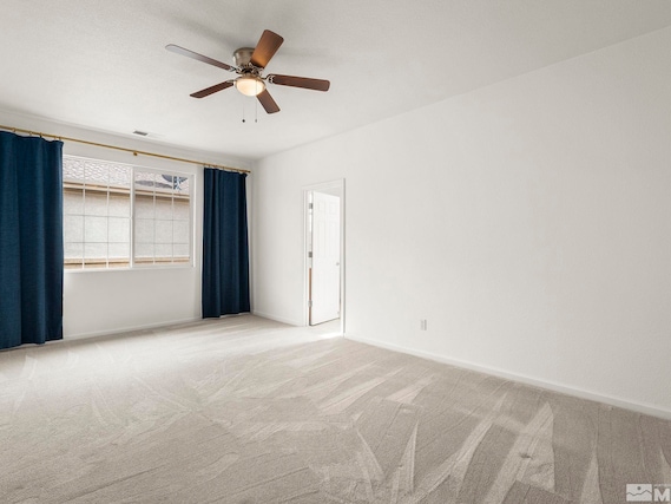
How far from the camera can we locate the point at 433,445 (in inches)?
87.0

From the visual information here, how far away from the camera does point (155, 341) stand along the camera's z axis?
4.39 meters

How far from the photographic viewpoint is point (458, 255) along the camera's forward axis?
3616 millimetres

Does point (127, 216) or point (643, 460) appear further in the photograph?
point (127, 216)

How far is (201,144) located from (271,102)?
108 inches

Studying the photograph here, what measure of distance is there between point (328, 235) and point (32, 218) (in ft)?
12.9

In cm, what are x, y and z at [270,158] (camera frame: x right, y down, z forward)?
(-113, -161, 590)

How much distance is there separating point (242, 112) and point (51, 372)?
3.35m

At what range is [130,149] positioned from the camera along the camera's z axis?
481 centimetres

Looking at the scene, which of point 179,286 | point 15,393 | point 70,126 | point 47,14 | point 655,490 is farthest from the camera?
point 179,286

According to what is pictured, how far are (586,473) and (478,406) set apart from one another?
0.82 meters

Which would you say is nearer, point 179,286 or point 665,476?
point 665,476

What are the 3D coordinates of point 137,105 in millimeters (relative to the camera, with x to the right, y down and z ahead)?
(-2170, -1599, 3667)

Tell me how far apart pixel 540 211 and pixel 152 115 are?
4221mm

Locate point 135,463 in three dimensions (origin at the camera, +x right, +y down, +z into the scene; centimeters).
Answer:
(-117, 123, 196)

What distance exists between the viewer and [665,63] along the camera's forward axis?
2.55m

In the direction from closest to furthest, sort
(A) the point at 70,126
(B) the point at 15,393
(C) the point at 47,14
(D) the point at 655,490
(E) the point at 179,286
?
(D) the point at 655,490
(C) the point at 47,14
(B) the point at 15,393
(A) the point at 70,126
(E) the point at 179,286

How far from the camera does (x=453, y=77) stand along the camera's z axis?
3.18 metres

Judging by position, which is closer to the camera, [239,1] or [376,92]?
[239,1]

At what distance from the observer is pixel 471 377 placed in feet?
11.0

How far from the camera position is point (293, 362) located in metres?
3.70

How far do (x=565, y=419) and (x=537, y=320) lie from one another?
2.76ft

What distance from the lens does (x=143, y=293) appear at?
5006 mm
